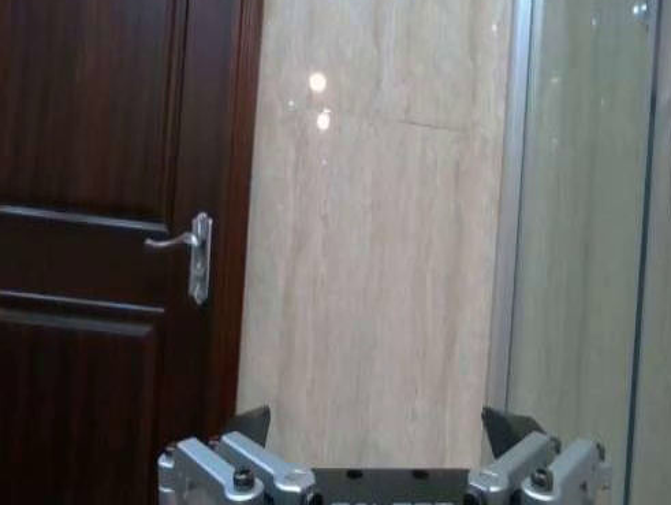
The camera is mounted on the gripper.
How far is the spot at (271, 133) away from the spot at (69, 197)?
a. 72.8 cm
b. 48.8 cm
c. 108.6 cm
b
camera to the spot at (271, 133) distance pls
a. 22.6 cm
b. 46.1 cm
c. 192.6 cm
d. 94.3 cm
d
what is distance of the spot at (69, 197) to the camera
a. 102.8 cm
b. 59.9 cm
a
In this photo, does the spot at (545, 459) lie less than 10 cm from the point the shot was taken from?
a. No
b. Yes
a
